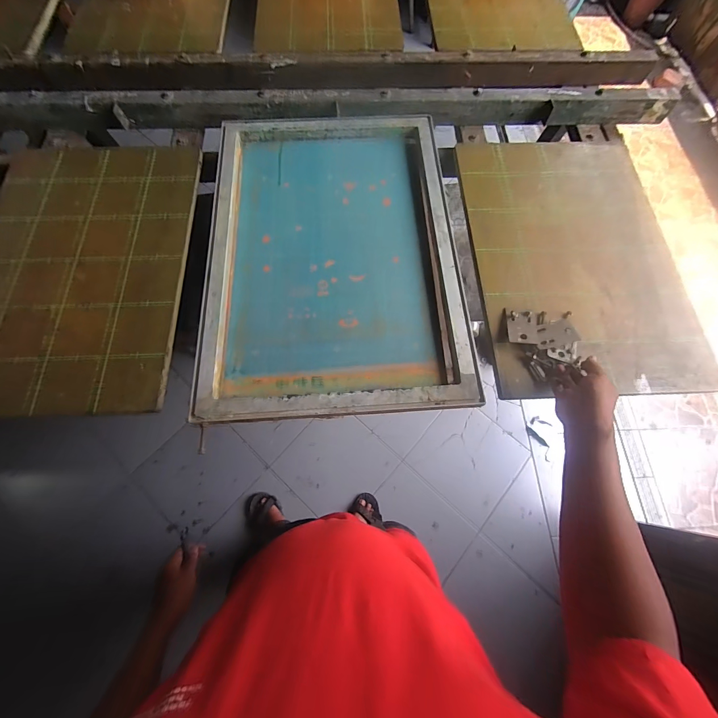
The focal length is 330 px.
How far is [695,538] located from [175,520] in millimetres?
1722

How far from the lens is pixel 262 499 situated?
130.2 cm

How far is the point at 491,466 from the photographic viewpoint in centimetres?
139.3

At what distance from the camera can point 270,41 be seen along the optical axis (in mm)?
861

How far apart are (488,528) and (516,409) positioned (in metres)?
0.507

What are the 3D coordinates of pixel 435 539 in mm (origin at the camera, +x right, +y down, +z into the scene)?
(301, 707, 1287)

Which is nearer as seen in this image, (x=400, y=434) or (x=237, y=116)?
(x=237, y=116)

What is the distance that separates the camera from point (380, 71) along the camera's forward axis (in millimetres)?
773

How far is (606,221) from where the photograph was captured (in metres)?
0.675

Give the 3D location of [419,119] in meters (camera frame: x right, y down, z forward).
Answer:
(0.133, -0.528, 0.726)

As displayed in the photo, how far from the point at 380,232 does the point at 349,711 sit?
2.174 ft

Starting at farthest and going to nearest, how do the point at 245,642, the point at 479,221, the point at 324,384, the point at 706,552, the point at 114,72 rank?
the point at 706,552
the point at 114,72
the point at 479,221
the point at 324,384
the point at 245,642

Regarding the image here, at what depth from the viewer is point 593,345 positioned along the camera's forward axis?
58.6 centimetres

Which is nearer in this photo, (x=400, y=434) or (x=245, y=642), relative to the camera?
(x=245, y=642)

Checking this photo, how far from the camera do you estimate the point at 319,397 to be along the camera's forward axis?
20.66 inches

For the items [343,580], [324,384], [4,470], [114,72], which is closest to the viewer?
[343,580]

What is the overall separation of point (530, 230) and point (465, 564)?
1.191 meters

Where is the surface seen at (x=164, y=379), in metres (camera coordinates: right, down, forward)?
(-0.330, 0.035, 0.558)

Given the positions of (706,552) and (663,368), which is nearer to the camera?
(663,368)

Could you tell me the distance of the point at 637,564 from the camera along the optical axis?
1.112 ft

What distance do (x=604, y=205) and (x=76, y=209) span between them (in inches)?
42.55

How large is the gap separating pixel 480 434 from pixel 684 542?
0.673 meters

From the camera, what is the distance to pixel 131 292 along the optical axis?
1.993ft
